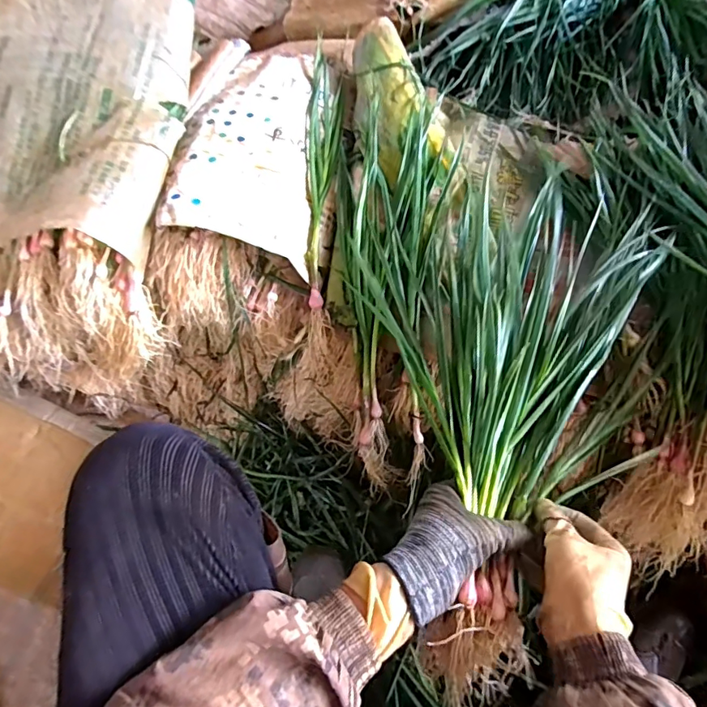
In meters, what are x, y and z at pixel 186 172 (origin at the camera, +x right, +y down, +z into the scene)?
(-0.207, -0.224, 0.597)

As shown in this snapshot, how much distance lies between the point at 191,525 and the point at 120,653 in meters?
0.087

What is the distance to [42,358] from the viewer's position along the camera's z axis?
2.006ft

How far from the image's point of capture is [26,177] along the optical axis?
58.7cm

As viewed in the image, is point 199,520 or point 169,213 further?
point 169,213

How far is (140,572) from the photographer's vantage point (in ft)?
1.041

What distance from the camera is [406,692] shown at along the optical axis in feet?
1.815

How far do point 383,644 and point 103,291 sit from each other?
0.478 m

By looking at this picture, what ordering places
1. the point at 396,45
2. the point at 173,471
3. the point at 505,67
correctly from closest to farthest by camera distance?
1. the point at 173,471
2. the point at 396,45
3. the point at 505,67

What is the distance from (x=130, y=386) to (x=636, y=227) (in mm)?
675

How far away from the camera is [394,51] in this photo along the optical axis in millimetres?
717

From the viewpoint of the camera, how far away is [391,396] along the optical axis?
603 millimetres

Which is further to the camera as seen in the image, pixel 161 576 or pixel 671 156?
pixel 671 156

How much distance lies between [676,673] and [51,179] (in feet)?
3.053

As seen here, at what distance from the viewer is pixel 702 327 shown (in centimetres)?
50.2

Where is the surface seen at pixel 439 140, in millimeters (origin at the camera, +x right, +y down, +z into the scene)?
(118, -294, 666)

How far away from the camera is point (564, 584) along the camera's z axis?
357mm

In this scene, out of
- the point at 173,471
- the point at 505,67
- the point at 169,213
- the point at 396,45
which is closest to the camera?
the point at 173,471

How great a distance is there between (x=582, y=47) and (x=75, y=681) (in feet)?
3.415

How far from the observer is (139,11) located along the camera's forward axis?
652mm

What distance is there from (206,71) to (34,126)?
25.2 cm

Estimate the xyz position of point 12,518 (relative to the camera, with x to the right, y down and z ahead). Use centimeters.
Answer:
(-44.5, 21.5, 62.9)

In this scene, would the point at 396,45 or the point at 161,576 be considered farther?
the point at 396,45
